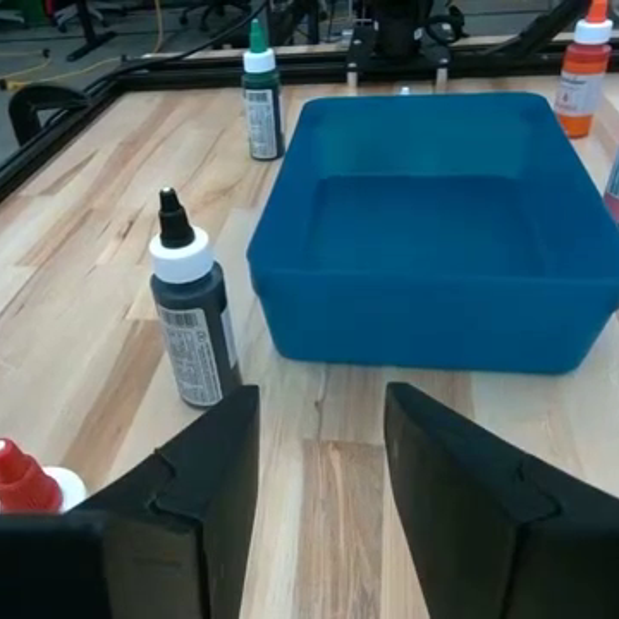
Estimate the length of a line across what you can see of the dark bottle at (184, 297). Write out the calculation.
Physical size ≈ 3.2 cm
Endpoints: (156, 303), (223, 290)
Apparent size = √((223 − 156)² + (303 − 290)²) = 68 px
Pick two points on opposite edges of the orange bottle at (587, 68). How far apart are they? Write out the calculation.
Physical size ≈ 3.6 cm
Endpoints: (562, 63), (604, 72)
Apparent size = √((604 − 562)² + (72 − 63)²) = 43 px
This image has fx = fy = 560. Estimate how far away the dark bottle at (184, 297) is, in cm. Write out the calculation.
Depth = focal length × physical size / apparent size = 560 × 3.2 / 68 = 26.4 cm
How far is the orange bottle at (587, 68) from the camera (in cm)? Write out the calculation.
Depth = focal length × physical size / apparent size = 560 × 3.6 / 43 = 46.9 cm
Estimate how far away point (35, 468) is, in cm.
14.1
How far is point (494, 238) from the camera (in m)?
0.398
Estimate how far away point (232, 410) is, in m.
0.092
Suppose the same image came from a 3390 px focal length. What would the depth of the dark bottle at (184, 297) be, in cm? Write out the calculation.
Depth = focal length × physical size / apparent size = 3390 × 3.2 / 68 = 159.5 cm
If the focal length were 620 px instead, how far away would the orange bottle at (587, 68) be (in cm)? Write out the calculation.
Depth = focal length × physical size / apparent size = 620 × 3.6 / 43 = 51.9 cm
